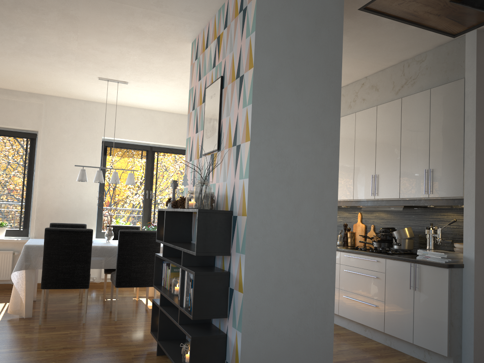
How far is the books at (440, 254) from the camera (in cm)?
361.8
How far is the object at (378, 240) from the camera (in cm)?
463.9
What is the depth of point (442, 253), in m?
3.629
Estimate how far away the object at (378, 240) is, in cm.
465.0
